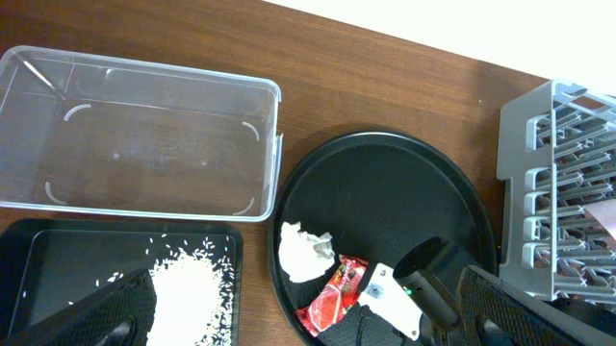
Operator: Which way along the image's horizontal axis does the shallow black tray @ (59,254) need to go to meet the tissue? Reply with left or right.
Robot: Right
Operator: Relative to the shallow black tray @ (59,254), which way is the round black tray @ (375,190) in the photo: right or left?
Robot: Right
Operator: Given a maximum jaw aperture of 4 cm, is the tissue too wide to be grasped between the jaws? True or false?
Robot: True
